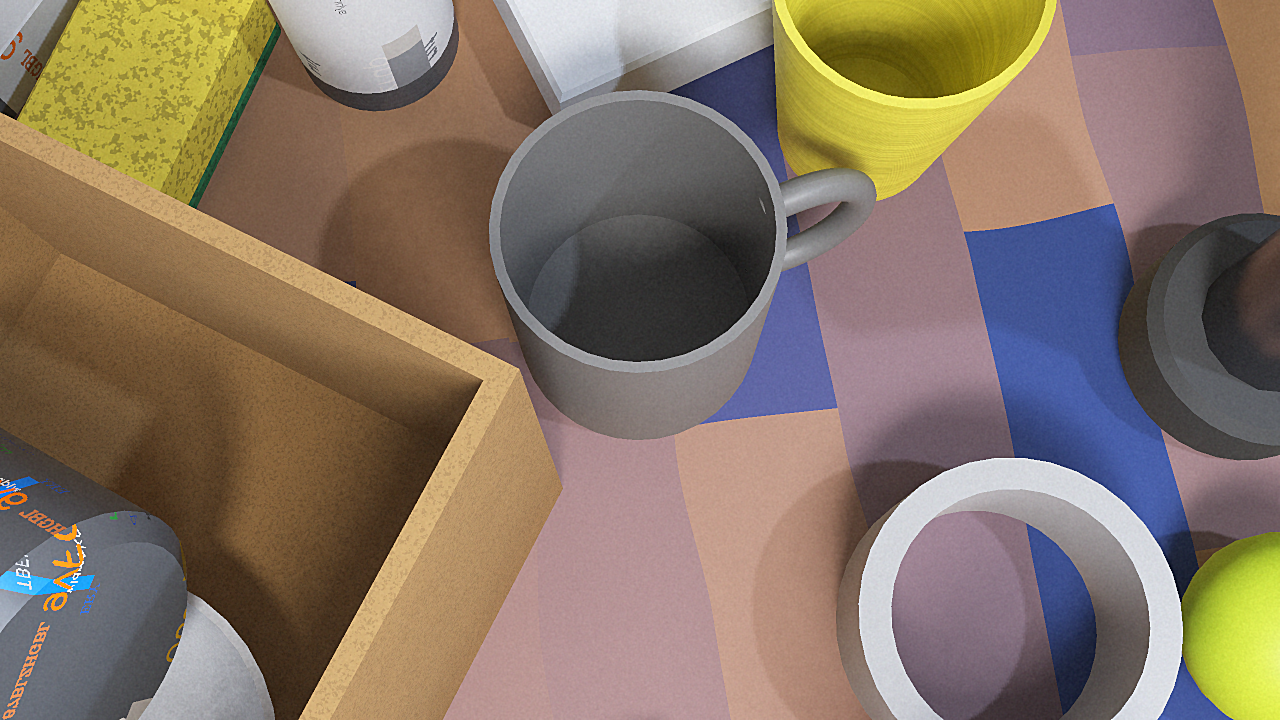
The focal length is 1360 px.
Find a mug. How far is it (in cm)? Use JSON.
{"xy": [651, 256], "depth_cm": 47.2}
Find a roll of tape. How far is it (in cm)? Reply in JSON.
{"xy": [1083, 534], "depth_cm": 42.4}
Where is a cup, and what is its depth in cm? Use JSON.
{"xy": [897, 66], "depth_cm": 48.7}
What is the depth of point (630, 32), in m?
0.459
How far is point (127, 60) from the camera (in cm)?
45.8
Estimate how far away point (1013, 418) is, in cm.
46.2
